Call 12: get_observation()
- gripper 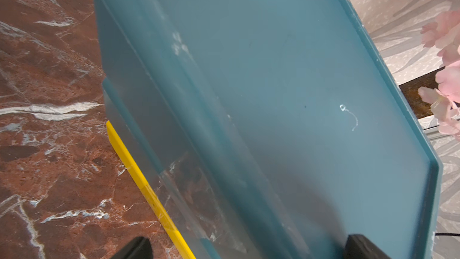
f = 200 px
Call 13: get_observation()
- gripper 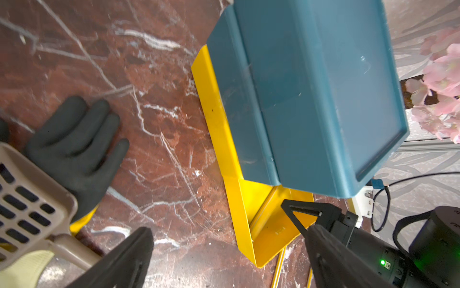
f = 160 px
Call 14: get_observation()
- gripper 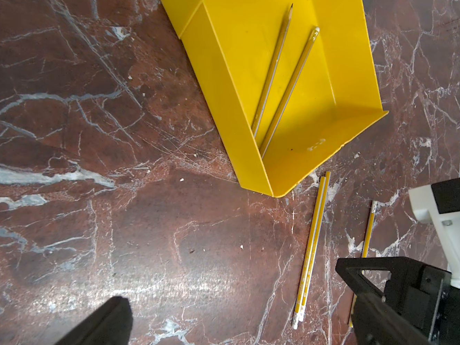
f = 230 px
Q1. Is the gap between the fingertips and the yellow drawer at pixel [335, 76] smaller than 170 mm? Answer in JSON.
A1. {"answer": false}

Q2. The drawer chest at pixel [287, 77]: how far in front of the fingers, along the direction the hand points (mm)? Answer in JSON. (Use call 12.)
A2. {"answer_mm": 50}

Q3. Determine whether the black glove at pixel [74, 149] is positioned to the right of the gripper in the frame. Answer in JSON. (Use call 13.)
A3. {"answer": false}

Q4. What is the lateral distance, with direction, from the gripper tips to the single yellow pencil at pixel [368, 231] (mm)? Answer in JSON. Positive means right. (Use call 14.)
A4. {"right_mm": 207}

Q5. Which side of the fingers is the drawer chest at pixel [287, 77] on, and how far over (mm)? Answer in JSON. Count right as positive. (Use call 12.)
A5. {"right_mm": 22}

